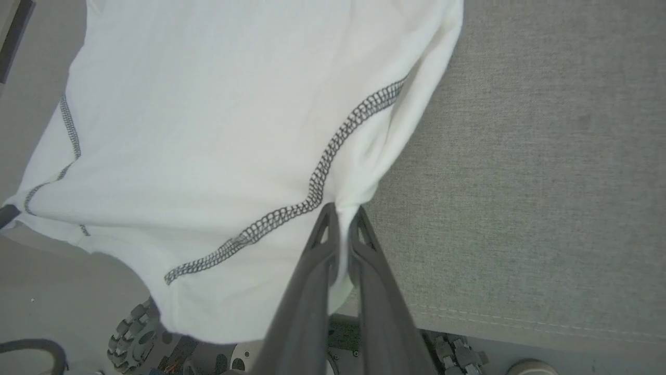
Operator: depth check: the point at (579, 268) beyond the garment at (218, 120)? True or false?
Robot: false
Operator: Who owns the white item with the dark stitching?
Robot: I can't tell from the photo who owns it.
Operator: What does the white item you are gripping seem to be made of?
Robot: It seems to be made of a soft, thin fabric.
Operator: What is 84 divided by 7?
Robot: 12
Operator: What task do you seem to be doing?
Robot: Handling or folding a piece of cloth
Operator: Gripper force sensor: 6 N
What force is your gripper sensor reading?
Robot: 6 N
